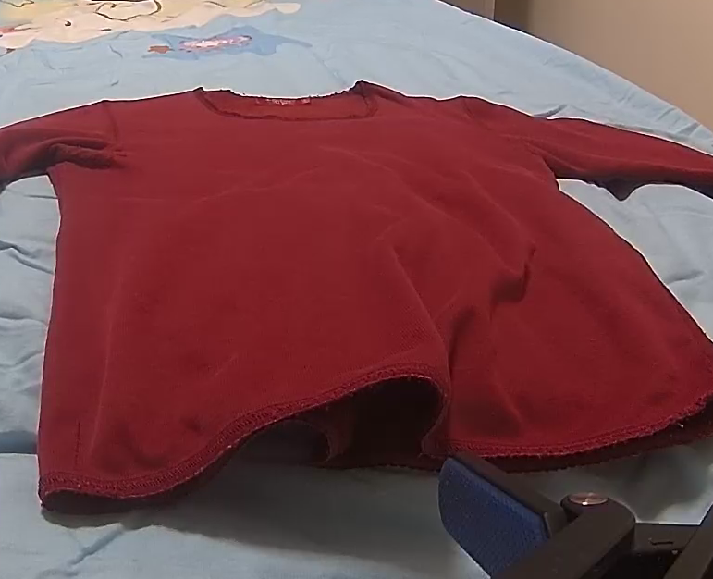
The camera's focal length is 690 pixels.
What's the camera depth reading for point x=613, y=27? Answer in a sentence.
The image puts point x=613, y=27 at a depth of 2.276 m.
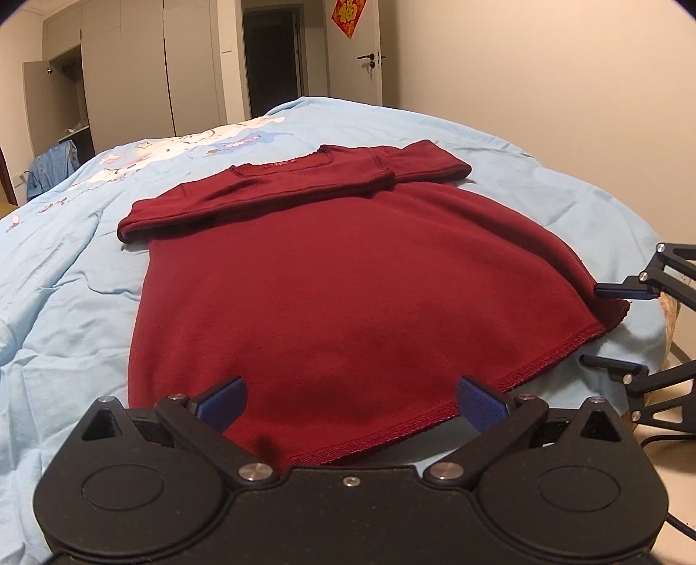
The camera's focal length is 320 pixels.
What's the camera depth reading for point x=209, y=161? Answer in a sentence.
The image puts point x=209, y=161 at a depth of 0.693 m.
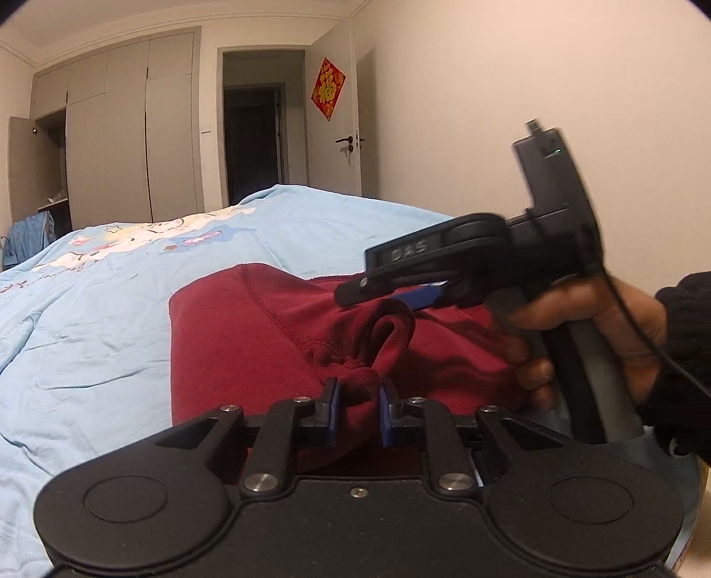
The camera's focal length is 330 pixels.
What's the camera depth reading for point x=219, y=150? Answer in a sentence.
The image puts point x=219, y=150 at a depth of 2.536 m.
